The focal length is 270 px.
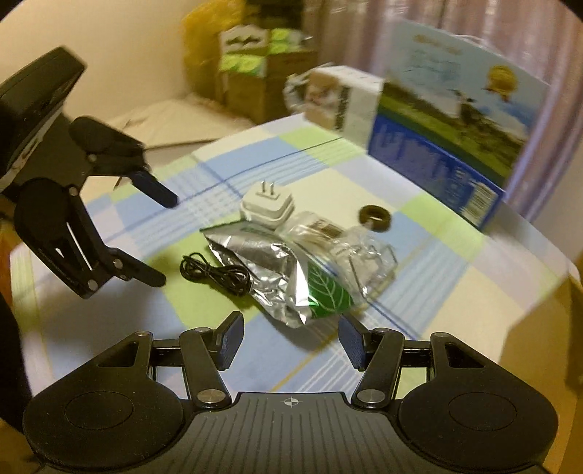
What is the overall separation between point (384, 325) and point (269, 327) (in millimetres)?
124

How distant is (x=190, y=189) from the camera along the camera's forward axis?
0.400m

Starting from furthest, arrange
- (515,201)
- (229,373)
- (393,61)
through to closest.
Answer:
(515,201) > (393,61) > (229,373)

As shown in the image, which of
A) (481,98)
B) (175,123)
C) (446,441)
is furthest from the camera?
(175,123)

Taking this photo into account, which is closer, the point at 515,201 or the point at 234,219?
the point at 234,219

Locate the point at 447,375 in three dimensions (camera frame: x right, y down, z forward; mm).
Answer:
(43, 33, 60)

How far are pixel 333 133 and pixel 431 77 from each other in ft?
0.865

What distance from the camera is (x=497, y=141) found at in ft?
0.998

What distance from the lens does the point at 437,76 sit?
0.323 m

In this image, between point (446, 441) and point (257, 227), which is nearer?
point (446, 441)

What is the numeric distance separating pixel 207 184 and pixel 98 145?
0.241 meters

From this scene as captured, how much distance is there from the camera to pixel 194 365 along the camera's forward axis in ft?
0.230

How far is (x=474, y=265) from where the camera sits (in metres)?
0.345

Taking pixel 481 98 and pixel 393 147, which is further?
pixel 393 147

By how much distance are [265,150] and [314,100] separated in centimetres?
18.6

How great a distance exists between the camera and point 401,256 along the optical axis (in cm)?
34.5

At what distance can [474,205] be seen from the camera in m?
0.384

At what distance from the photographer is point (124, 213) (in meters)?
0.353

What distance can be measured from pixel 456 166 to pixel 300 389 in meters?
0.410

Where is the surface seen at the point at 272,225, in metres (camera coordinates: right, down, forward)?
(-0.024, -0.035, 0.353)

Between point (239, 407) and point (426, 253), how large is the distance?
1.196 ft

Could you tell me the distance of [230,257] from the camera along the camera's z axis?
29.0cm

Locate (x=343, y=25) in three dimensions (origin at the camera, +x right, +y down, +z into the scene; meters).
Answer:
(0.330, -1.405, 1.238)
